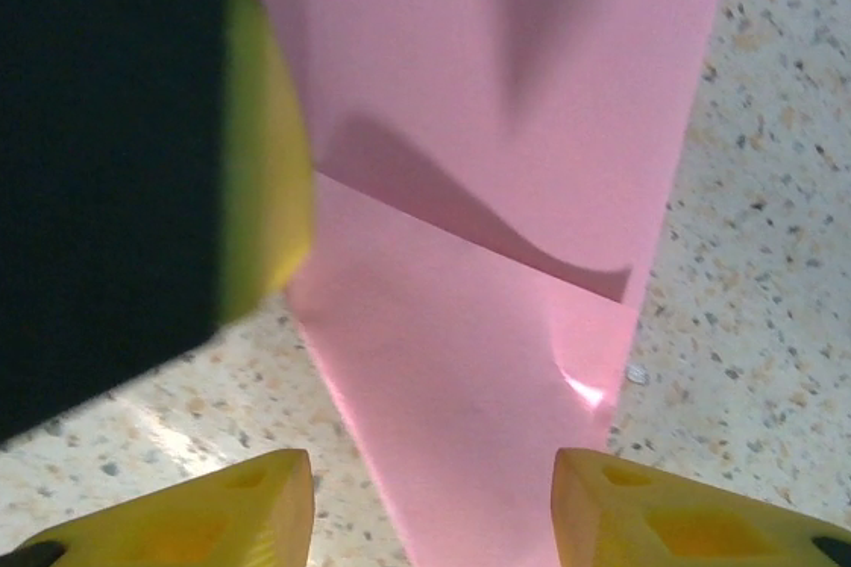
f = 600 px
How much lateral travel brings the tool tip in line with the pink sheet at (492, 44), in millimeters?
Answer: Probably 15 mm to the right.
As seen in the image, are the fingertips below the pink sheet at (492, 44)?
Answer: Yes.
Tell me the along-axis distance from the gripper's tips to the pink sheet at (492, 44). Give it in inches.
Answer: The pink sheet at (492, 44): 3.3 in.
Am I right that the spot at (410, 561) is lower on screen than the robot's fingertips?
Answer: Yes.
